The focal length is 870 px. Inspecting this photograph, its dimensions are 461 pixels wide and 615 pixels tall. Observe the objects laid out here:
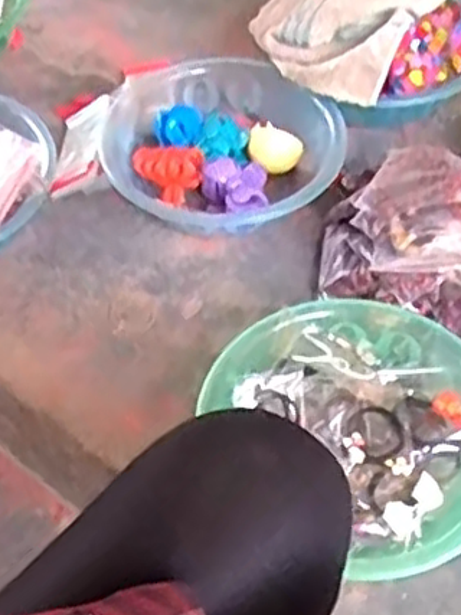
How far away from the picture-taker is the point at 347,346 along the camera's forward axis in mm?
721

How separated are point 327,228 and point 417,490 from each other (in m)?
0.304

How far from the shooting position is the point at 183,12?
1127 millimetres

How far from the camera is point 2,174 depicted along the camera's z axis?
799 millimetres

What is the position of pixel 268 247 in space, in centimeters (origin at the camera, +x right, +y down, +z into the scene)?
(3.8, -5.9, 86.5)

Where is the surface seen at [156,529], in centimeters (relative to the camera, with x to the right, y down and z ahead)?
(-3.7, 11.0, 42.1)

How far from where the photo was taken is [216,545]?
16.63 inches

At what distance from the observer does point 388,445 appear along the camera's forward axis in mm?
661

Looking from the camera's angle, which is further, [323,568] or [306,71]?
[306,71]

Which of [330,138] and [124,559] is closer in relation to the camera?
[124,559]

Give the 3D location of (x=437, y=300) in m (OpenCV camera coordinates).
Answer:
(0.184, -0.006, 0.776)

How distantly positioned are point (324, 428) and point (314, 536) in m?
0.223

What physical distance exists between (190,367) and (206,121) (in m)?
0.278

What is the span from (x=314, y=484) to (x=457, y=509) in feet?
0.797

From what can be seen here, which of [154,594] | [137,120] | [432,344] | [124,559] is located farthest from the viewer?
[137,120]

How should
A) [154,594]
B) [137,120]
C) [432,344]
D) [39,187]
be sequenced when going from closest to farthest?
[154,594]
[432,344]
[39,187]
[137,120]

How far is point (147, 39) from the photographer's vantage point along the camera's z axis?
1103 mm

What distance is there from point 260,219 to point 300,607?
1.450ft

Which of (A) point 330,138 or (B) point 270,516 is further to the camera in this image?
(A) point 330,138

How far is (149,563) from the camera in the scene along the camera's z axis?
41.4cm

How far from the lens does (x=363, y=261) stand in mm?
811

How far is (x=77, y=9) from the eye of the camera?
111.6 cm

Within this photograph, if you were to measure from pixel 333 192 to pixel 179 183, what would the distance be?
16.0 centimetres
